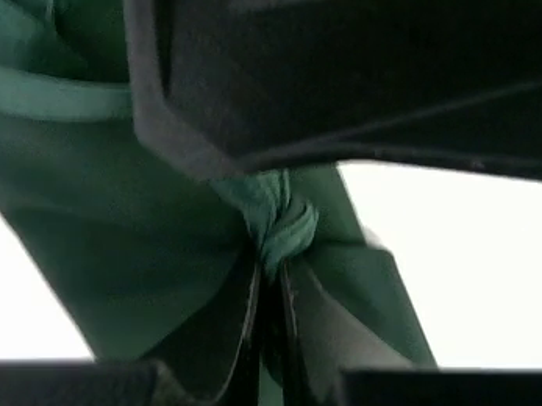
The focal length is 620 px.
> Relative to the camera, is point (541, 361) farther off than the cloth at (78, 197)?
yes
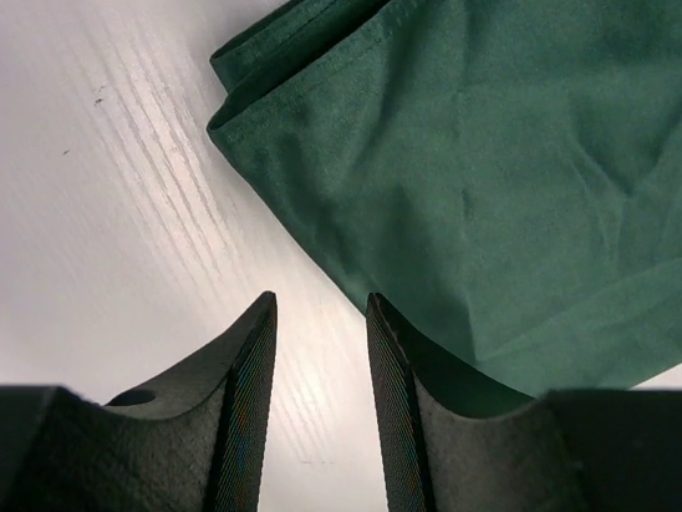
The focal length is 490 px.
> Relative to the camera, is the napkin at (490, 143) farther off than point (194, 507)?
yes
